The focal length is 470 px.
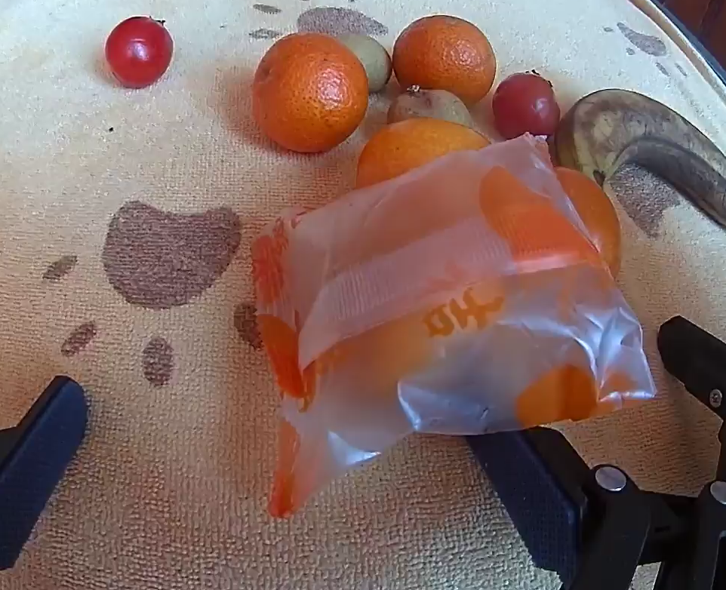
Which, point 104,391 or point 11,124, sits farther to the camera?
point 11,124

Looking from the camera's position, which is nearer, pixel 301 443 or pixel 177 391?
pixel 301 443

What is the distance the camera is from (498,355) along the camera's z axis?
76 mm

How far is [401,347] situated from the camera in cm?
7.5

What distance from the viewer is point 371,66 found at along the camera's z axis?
152 mm

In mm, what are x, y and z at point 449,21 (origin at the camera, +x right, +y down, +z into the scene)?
(36, -98, 148)

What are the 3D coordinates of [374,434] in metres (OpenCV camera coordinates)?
(0.003, 0.024, 0.079)

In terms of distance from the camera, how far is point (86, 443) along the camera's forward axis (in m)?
0.097

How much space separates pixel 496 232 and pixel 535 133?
105 millimetres

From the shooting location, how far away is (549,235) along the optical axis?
0.255ft

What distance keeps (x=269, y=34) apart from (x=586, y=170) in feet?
0.485

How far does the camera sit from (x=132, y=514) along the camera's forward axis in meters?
0.091

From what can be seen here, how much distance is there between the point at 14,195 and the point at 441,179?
142 mm

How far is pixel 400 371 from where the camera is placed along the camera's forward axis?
7.5cm

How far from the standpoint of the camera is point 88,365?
4.19 inches

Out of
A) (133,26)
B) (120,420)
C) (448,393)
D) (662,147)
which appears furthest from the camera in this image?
(662,147)

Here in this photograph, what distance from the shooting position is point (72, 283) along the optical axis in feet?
0.381

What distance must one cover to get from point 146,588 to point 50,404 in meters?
0.048

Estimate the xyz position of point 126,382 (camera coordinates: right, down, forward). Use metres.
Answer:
(-0.059, 0.024, 0.106)

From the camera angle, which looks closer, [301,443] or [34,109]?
[301,443]

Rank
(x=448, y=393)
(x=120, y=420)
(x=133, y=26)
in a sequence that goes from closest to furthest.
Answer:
(x=448, y=393)
(x=120, y=420)
(x=133, y=26)

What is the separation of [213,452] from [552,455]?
7.5 cm

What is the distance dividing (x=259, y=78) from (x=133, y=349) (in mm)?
91
